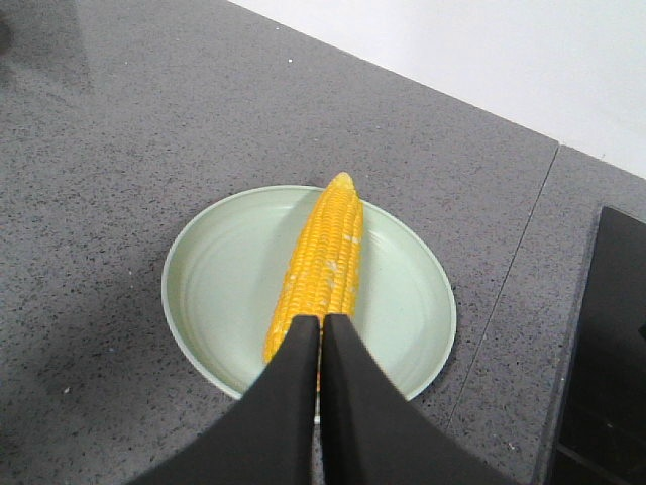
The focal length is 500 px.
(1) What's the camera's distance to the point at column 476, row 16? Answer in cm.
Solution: Estimated at 57.4 cm.
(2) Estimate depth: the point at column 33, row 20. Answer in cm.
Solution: Roughly 58.0 cm from the viewpoint.
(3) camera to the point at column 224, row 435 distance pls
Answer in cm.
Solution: It's about 6.7 cm away.
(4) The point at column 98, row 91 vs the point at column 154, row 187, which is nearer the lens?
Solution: The point at column 154, row 187, it seems.
